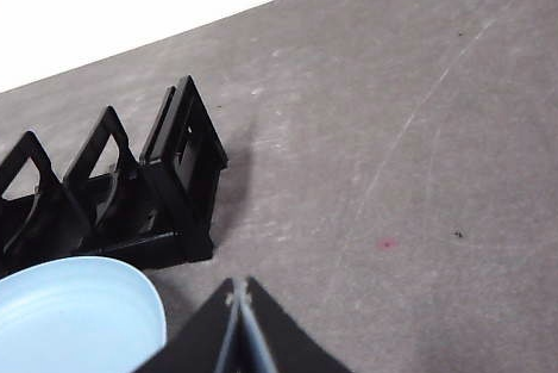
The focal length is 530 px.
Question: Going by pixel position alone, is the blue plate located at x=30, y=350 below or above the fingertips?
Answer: below

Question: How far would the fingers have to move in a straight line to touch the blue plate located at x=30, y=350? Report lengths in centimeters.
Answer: 23.6 cm

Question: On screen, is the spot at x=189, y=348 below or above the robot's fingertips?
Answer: below

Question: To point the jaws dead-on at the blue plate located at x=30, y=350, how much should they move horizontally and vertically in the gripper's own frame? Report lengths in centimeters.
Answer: left: 12.5 cm / down: 13.4 cm

